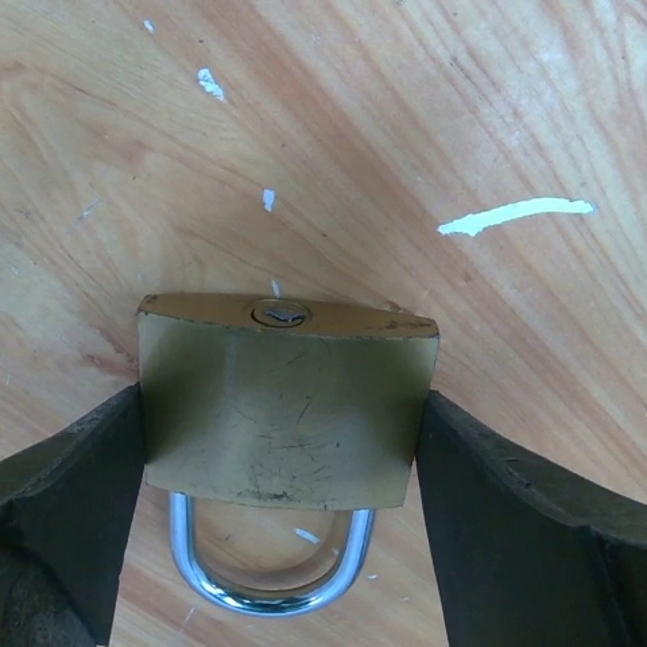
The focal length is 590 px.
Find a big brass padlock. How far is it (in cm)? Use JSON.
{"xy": [287, 380], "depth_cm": 12.6}
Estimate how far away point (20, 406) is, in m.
0.154
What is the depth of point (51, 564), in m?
0.080
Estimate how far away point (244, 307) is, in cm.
13.1
